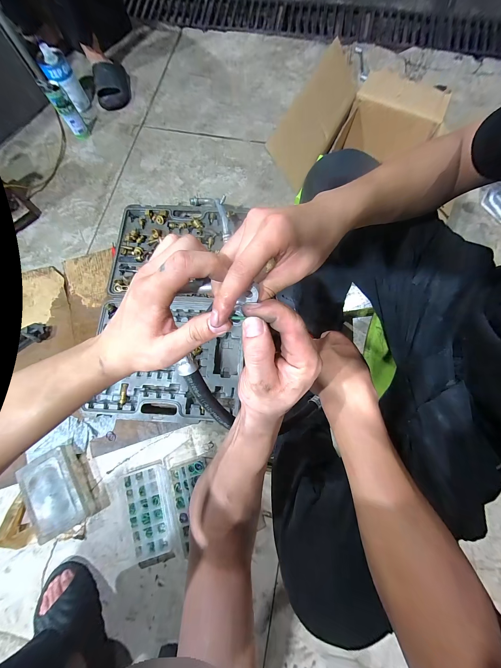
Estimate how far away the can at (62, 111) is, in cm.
87.7
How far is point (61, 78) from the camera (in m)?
0.864
